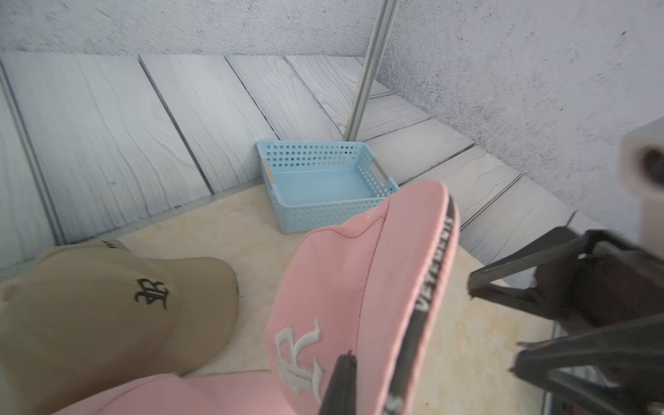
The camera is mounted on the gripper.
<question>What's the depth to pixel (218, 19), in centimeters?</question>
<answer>43.0 cm</answer>
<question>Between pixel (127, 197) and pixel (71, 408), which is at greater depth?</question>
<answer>pixel (127, 197)</answer>
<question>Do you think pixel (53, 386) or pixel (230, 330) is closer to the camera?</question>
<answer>pixel (53, 386)</answer>
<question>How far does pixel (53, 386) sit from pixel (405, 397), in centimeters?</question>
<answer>35.5 cm</answer>
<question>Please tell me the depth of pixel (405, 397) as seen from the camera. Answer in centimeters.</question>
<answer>5.7 cm</answer>
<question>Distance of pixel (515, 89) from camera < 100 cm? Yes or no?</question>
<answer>yes</answer>
